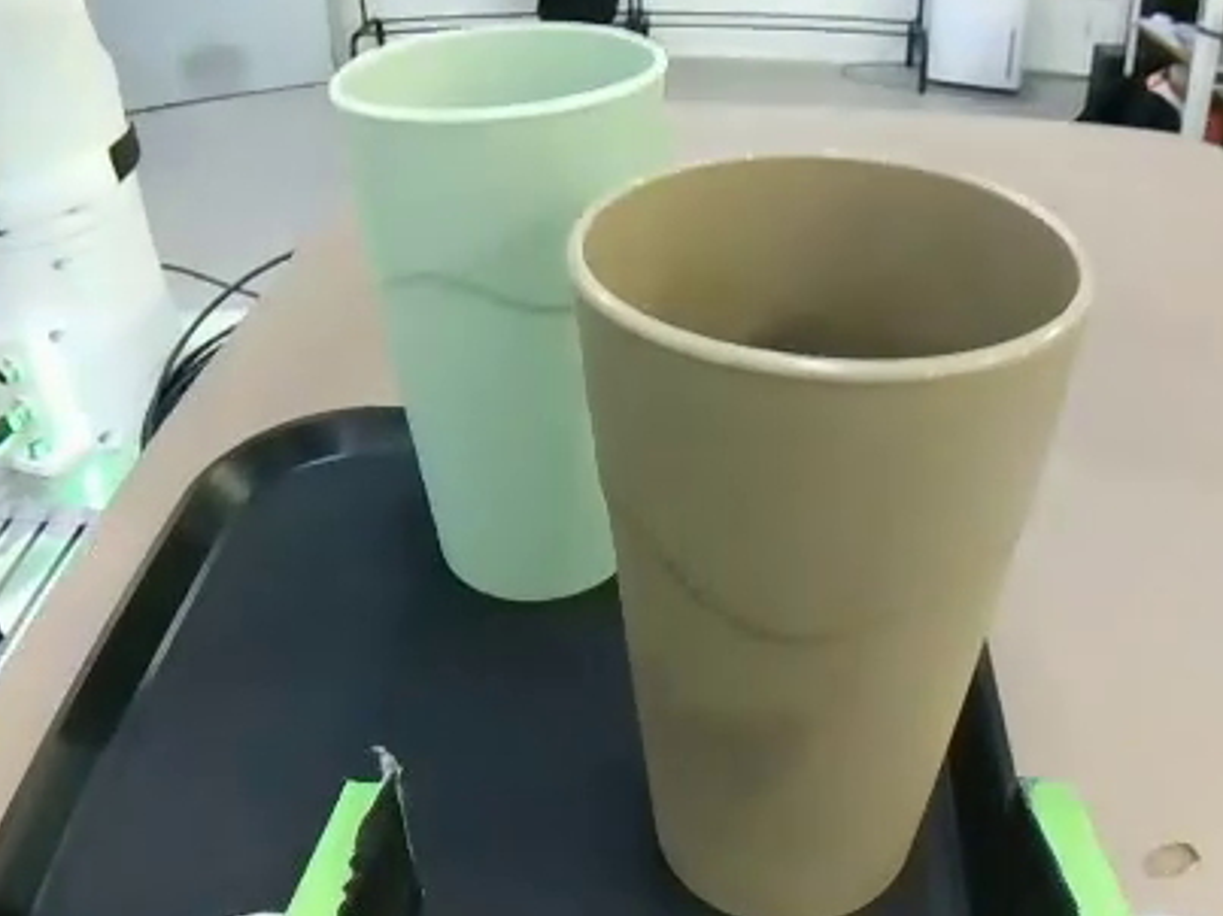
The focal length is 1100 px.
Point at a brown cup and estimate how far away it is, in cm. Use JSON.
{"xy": [778, 505], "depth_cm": 15.5}
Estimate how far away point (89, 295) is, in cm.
58.3
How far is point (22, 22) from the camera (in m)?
0.46
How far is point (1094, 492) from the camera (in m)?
0.38
